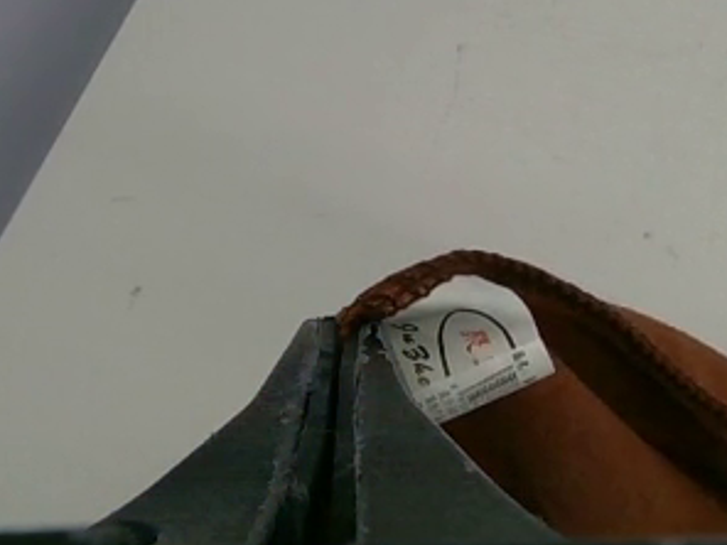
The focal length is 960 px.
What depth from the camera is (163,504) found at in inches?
3.28

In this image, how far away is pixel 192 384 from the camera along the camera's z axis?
410mm

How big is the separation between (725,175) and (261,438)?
33.1 centimetres

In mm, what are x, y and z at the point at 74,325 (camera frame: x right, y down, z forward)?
(-128, 23, 434)

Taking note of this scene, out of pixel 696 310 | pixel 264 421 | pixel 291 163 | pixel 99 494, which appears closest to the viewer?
pixel 264 421

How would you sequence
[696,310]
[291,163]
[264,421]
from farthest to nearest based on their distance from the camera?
[291,163] > [696,310] > [264,421]

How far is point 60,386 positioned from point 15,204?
0.11 metres

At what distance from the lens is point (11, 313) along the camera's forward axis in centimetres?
44.4

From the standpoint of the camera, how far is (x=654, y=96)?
1.324 feet

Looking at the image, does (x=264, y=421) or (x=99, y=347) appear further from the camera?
(x=99, y=347)

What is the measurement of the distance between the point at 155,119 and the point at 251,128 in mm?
51

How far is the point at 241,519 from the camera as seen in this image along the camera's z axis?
0.08m

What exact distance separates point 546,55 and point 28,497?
0.958 feet

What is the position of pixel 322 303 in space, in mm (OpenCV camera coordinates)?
(-17, 12, 408)

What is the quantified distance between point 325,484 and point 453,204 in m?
0.33

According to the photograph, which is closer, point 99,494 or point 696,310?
point 696,310

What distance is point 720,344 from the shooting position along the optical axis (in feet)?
1.19

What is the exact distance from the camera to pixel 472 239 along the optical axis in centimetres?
40.2

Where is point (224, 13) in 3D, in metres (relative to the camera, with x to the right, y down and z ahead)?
(-0.070, -0.131, 0.476)

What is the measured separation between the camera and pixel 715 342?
1.192 feet

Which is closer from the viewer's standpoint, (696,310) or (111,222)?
(696,310)

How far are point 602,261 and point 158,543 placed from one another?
333mm

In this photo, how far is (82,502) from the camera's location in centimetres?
40.4
